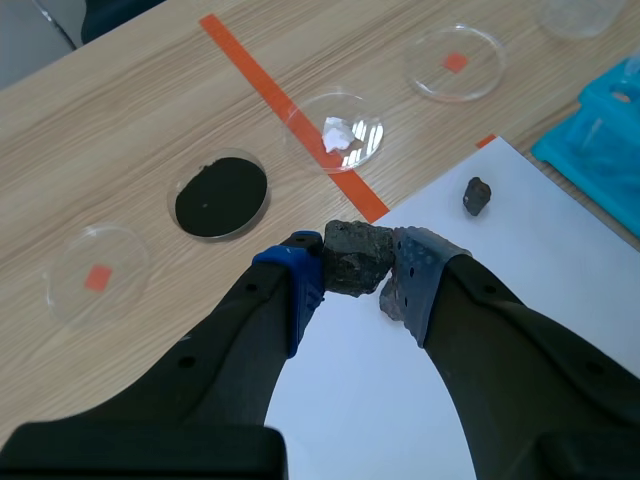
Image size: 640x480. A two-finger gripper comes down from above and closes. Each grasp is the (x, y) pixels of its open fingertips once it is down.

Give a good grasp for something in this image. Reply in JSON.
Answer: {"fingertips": [[449, 192], [500, 211]]}

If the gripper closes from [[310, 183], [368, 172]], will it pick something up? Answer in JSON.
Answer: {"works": false, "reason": "misses"}

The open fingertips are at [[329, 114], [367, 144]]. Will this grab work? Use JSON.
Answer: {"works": false, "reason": "slips"}

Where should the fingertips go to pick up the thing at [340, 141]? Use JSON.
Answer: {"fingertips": [[311, 141], [366, 133]]}

